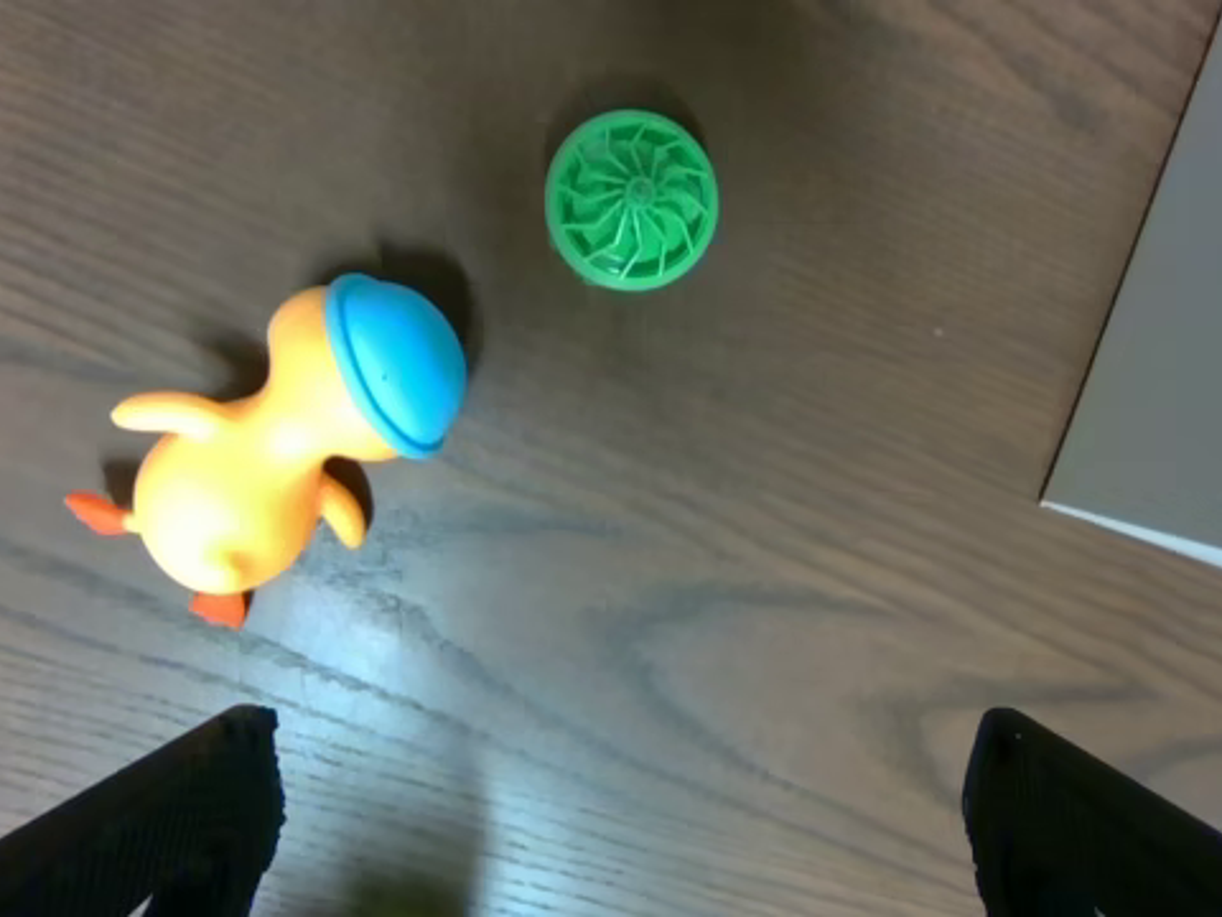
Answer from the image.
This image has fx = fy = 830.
If you covered the left half of this photo with your hand, would most of the blue cap near column 398, row 355 still be visible?
=> No.
Looking at this photo directly, which side of the picture is the toy on, right or left?
=> Left.
